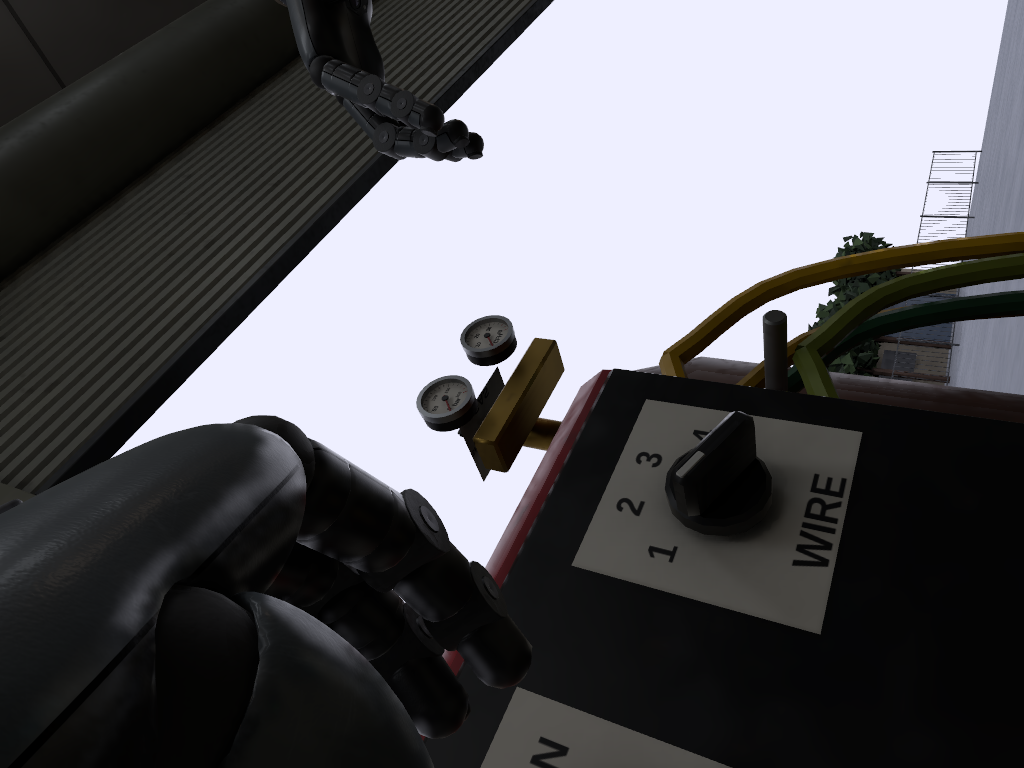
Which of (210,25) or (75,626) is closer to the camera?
(75,626)

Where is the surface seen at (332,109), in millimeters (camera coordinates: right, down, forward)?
(-764, -1169, 3172)

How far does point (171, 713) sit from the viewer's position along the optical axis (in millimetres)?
73

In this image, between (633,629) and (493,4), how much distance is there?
12.757 ft

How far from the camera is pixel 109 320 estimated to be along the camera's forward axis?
7.718ft

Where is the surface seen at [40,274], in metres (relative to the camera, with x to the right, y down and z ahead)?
(-1.731, -0.402, 2.734)

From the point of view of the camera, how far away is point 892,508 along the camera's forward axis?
27.0cm

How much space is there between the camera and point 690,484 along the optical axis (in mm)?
262

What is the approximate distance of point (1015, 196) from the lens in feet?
42.29

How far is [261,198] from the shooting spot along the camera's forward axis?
272.2cm

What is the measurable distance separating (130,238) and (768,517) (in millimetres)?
2957

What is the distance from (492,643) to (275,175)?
2.94m

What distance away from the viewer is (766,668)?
0.24 meters

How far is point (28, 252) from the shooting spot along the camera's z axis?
2.85 meters

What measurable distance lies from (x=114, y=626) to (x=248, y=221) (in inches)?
108.27

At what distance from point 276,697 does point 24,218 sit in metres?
3.32

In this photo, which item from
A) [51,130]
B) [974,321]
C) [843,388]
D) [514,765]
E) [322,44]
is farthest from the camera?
[974,321]

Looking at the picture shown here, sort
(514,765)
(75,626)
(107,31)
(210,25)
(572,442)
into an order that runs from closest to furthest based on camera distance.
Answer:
(75,626) < (514,765) < (572,442) < (210,25) < (107,31)

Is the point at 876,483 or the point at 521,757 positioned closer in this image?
the point at 521,757

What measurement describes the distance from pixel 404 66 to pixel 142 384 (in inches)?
78.20

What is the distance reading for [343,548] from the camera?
149 millimetres

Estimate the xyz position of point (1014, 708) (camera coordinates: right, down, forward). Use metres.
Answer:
(0.146, 0.094, 0.216)

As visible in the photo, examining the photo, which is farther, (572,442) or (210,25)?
(210,25)
